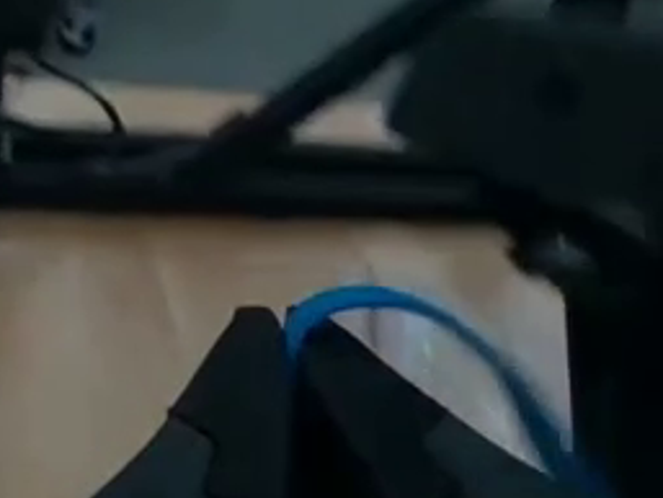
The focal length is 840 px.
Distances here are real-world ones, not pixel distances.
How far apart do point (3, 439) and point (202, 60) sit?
2363 millimetres

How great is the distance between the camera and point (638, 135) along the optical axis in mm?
93

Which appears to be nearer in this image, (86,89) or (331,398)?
(331,398)

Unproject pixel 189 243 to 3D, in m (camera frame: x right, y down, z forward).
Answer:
(-0.081, -0.003, 0.469)

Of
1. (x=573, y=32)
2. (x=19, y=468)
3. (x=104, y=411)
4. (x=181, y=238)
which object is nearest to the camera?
(x=573, y=32)

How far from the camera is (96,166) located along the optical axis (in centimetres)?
47.6

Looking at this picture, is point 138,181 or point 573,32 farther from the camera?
point 138,181

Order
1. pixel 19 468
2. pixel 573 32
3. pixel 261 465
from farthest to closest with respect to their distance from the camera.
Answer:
pixel 19 468
pixel 573 32
pixel 261 465

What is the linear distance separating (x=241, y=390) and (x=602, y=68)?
0.053m

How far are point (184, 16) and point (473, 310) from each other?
2.617 m

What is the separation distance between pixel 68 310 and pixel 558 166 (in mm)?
335

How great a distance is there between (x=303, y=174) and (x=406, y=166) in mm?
79

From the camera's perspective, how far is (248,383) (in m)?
0.083

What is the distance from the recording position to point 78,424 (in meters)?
0.337

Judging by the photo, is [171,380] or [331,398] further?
[171,380]

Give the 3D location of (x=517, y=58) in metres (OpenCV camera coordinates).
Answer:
(0.022, -0.023, 0.101)

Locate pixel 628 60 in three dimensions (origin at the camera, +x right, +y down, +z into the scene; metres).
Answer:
(0.032, -0.021, 0.094)

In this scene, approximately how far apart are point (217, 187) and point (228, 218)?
21 mm

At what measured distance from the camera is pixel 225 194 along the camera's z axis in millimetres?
495

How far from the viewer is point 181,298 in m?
0.425

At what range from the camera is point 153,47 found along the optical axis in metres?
2.562

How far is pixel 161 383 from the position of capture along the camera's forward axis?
14.59 inches

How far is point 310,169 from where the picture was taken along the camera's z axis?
55.1 cm
